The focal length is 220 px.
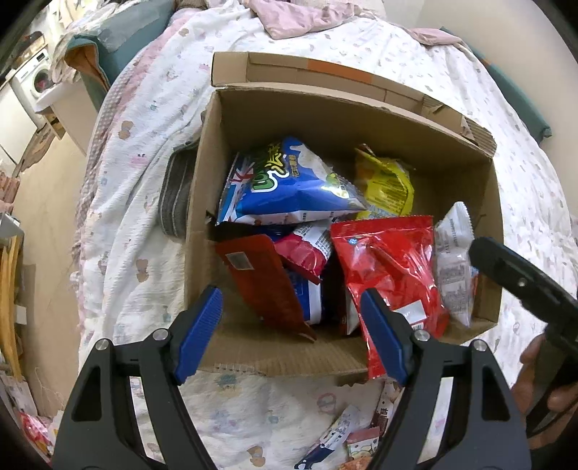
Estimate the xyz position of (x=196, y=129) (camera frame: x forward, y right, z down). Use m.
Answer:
(0.283, -0.139, -0.150)

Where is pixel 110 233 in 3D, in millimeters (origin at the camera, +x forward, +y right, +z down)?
(210, -223, 2)

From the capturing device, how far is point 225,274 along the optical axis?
200 mm

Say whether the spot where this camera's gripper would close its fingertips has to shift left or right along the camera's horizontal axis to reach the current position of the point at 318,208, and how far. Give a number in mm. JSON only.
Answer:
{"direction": "right", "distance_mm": 21}

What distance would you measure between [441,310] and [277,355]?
0.134 m

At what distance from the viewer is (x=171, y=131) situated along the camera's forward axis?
0.870 ft

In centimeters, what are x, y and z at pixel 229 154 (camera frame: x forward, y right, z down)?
(19.3, -5.6, -7.2)

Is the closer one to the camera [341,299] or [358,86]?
[341,299]

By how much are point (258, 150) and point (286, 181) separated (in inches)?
2.18

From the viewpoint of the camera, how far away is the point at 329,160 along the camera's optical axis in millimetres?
210

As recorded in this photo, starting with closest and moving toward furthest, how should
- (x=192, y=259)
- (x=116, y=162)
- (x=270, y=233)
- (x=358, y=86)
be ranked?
(x=192, y=259), (x=270, y=233), (x=116, y=162), (x=358, y=86)

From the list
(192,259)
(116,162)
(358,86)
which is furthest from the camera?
(358,86)

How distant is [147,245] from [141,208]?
0.048 m

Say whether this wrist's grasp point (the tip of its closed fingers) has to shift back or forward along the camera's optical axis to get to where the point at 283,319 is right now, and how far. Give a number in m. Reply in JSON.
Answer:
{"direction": "forward", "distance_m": 0.039}

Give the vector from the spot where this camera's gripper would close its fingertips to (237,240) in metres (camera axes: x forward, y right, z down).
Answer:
(0.025, -0.037, -0.028)

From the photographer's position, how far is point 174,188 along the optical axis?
0.667 feet

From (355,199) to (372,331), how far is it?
0.345ft

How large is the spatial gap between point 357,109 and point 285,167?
7.1cm

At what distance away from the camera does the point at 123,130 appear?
0.213 m

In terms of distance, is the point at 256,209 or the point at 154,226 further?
the point at 154,226

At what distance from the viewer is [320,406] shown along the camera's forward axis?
0.170 m

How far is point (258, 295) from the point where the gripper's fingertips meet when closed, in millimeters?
54

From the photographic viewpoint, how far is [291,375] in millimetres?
111

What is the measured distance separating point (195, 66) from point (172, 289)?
0.360 metres

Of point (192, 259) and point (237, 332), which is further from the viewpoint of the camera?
point (237, 332)

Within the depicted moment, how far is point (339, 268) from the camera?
0.592 ft

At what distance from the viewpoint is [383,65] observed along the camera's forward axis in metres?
0.420
